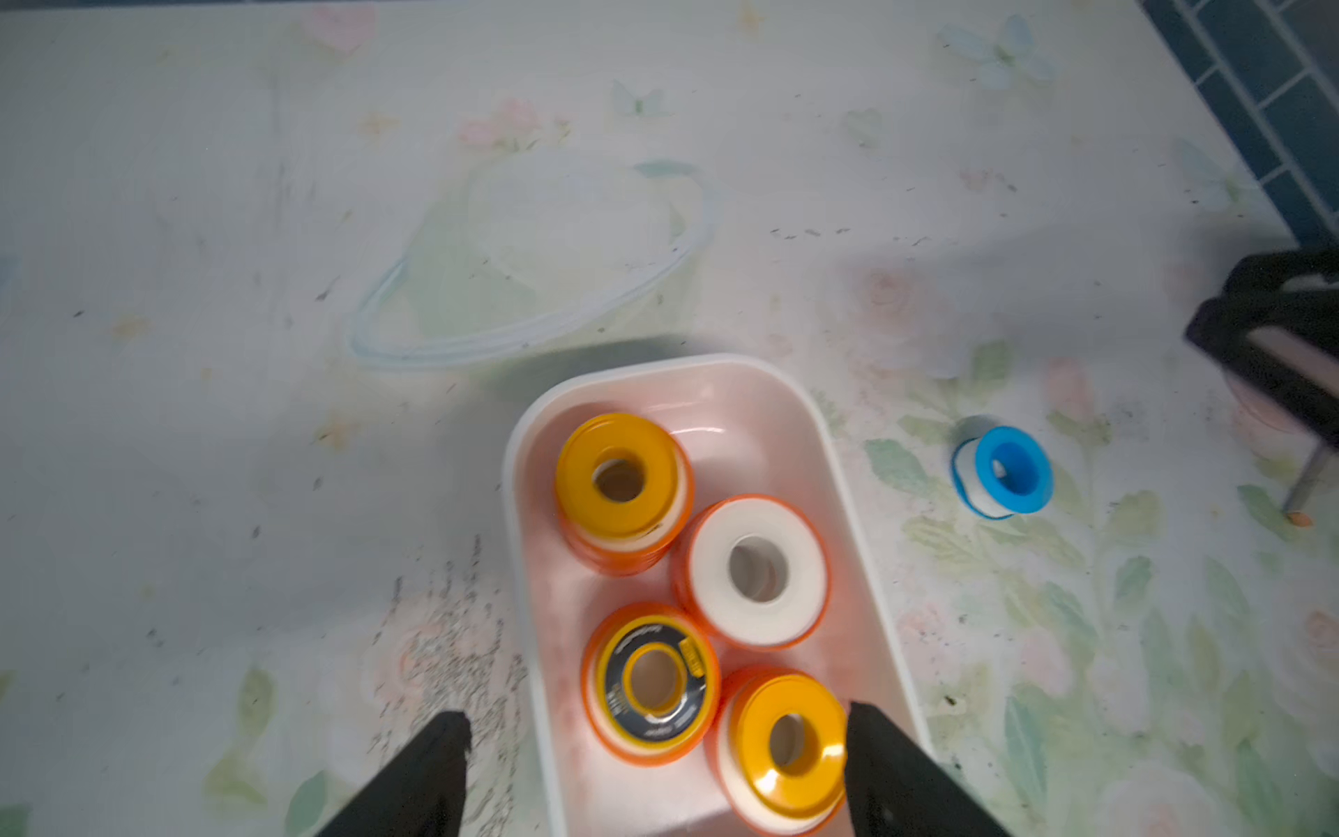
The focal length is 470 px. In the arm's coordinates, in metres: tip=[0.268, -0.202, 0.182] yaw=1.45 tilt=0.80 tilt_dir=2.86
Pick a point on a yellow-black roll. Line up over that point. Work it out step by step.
Yellow-black roll: pixel (653, 677)
Spot straight below the gripper: (609, 652)
Gap right in the image ≈ 0.023 m
Gap up in the image ≈ -0.011 m
Image right, in the arm's axes = (cos(yaw), sin(yaw)) = (cos(1.45), sin(1.45)) = (0.121, 0.993)
Image up, in the arm's axes = (-sin(yaw), cos(yaw)) = (-0.993, 0.121)
Move = gap right × image right + gap up × image up = 0.023 × (0.121, 0.993) + (-0.011) × (-0.993, 0.121) = (0.014, 0.022) m
New position = tip + move = (0.268, -0.202) + (0.014, 0.022) = (0.282, -0.180) m
Length of the move = √(0.014² + 0.022²) = 0.026 m
Lined up to begin with (within 0.02 m)? 0.026 ≥ 0.02, so no
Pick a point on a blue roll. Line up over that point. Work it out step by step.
Blue roll: pixel (1011, 471)
Spot straight below the gripper: (609, 652)
Gap right in the image ≈ 0.267 m
Gap up in the image ≈ 0.100 m
Image right, in the arm's axes = (cos(yaw), sin(yaw)) = (cos(1.45), sin(1.45)) = (0.121, 0.993)
Image up, in the arm's axes = (-sin(yaw), cos(yaw)) = (-0.993, 0.121)
Move = gap right × image right + gap up × image up = 0.267 × (0.121, 0.993) + 0.100 × (-0.993, 0.121) = (-0.067, 0.277) m
New position = tip + move = (0.268, -0.202) + (-0.067, 0.277) = (0.201, 0.075) m
Length of the move = √((-0.067)² + 0.277²) = 0.285 m
Lined up to begin with (within 0.02 m)? 0.285 ≥ 0.02, so no
